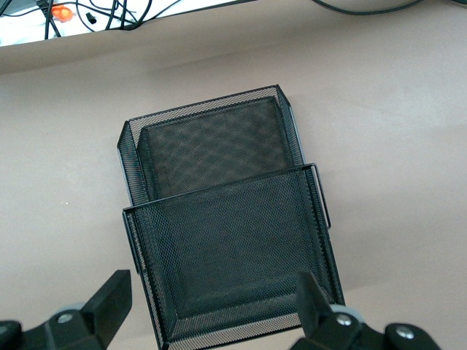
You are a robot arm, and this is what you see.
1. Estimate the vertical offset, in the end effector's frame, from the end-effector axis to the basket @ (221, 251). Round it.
It's 0.11 m down.
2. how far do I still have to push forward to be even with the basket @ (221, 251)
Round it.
About 0.31 m, forward only.
